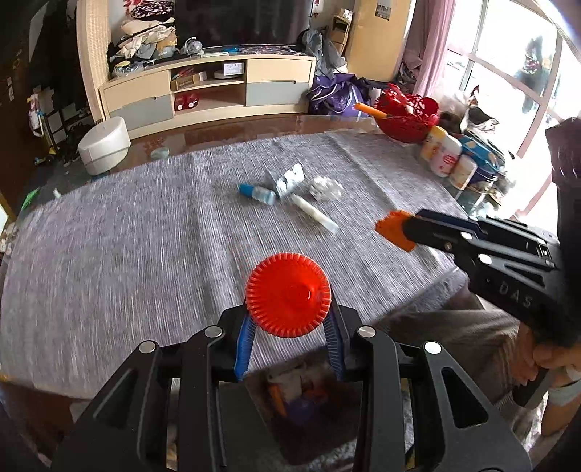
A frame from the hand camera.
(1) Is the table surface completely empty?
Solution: No, it has items on it.
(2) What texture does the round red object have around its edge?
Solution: Ridged
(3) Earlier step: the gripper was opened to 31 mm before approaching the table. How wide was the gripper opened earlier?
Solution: 31 mm
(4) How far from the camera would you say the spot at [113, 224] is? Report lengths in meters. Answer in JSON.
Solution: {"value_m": 0.271}
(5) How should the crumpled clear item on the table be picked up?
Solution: Gently, with a light pinch.
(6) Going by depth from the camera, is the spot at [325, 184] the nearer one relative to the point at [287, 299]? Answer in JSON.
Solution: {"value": false}
